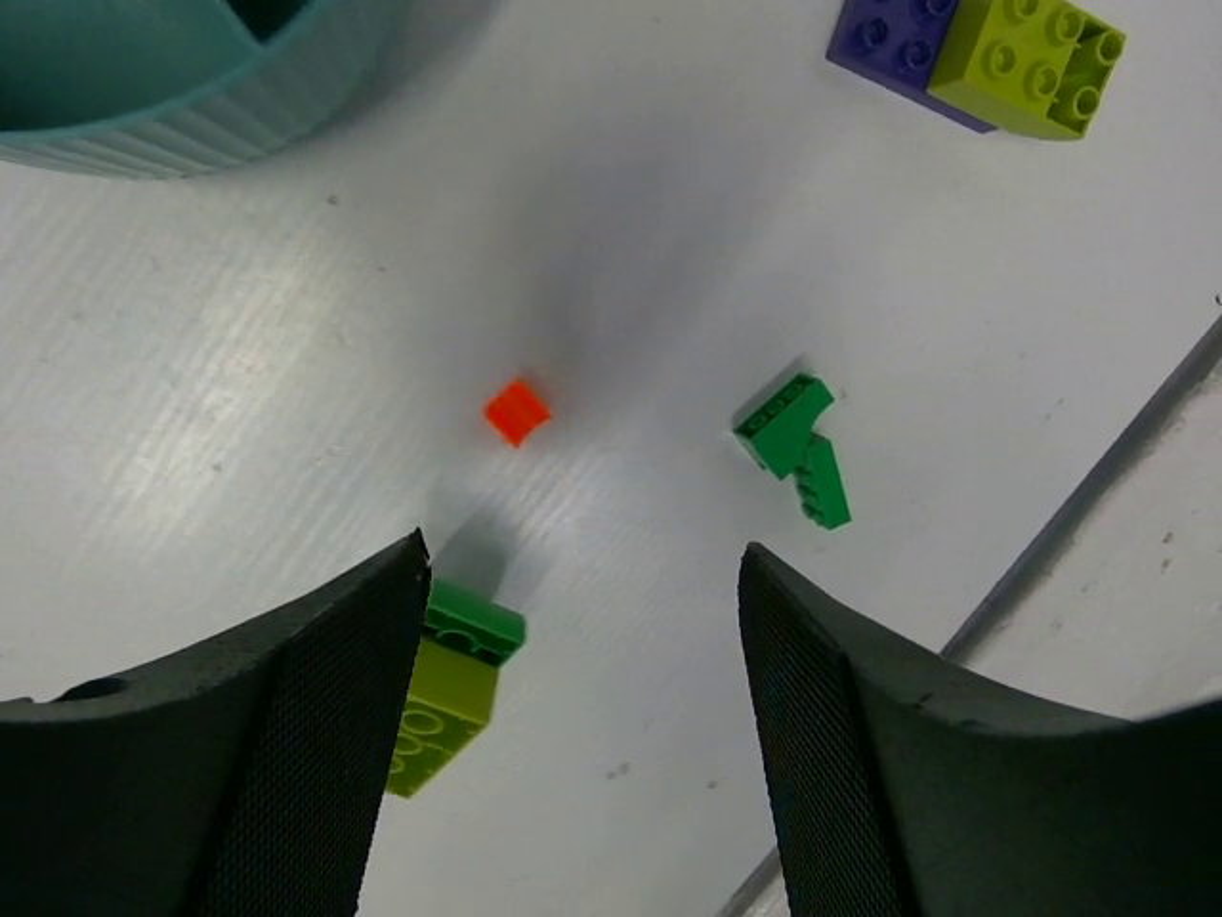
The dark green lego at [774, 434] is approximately 1.9 cm in width.
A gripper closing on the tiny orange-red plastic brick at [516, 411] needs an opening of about 1.6 cm.
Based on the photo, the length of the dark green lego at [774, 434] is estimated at 3.3 cm.
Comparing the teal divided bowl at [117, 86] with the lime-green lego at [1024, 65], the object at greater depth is the lime-green lego.
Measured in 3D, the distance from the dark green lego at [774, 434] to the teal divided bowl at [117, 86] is 20.6 cm.
